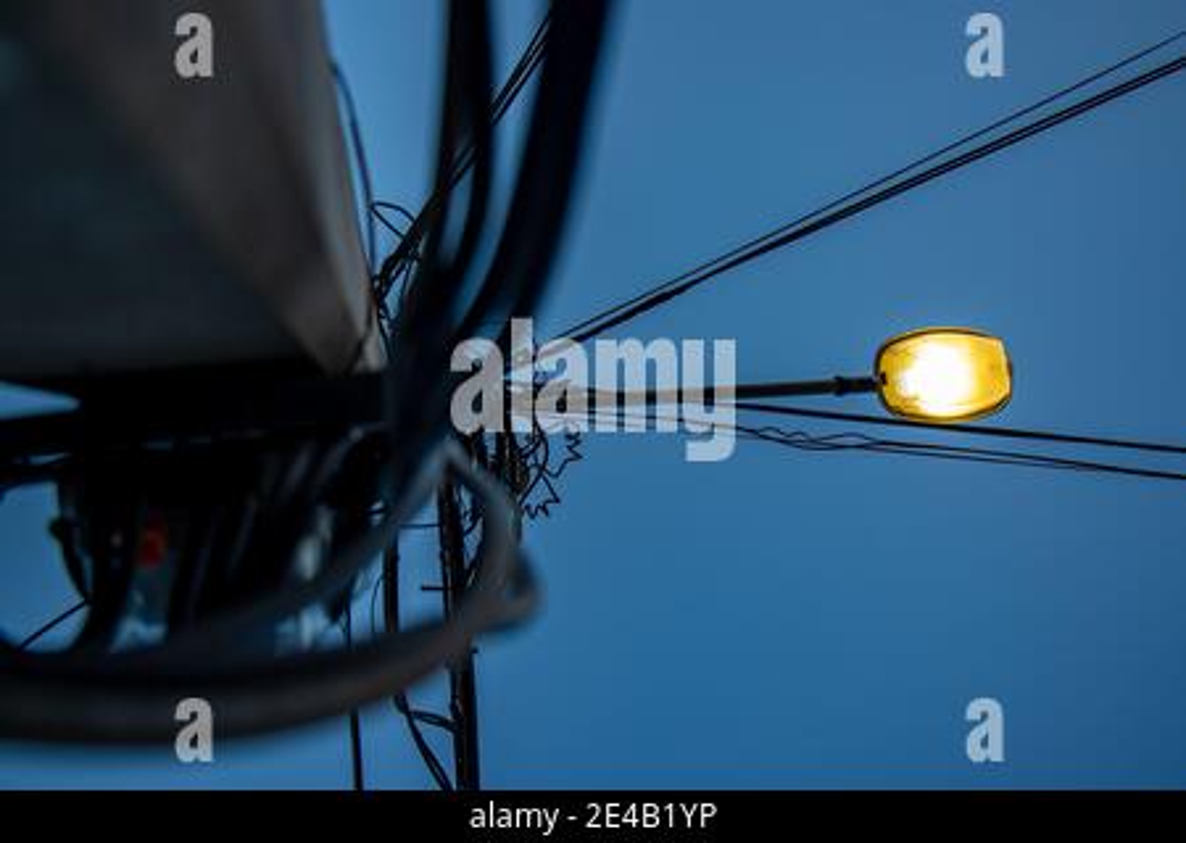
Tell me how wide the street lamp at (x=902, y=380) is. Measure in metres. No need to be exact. 0.3
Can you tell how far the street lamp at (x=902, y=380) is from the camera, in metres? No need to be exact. 3.1
